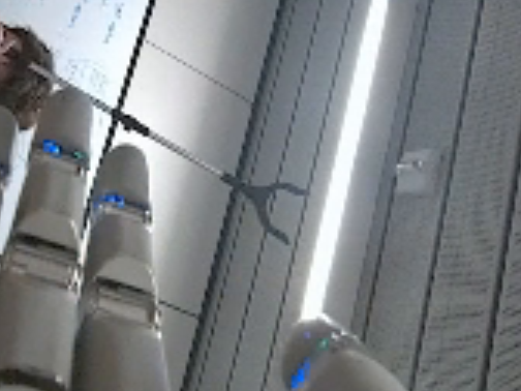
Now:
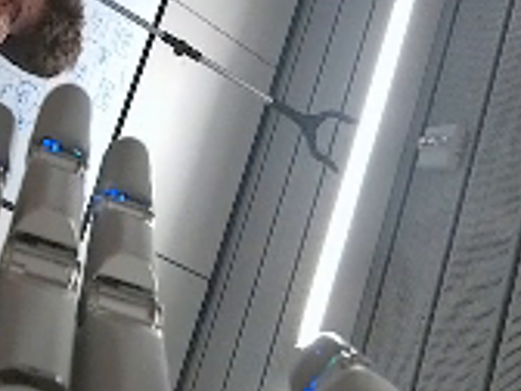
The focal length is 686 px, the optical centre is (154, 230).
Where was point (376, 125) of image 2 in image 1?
[354, 150]
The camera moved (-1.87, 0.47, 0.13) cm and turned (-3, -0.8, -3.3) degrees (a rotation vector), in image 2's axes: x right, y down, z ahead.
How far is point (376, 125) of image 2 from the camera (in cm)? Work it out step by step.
Same point in image 1: (354, 150)
Lens distortion: small, but non-square pixels can throw off triangulation
Estimated depth ≈ 207.5 cm
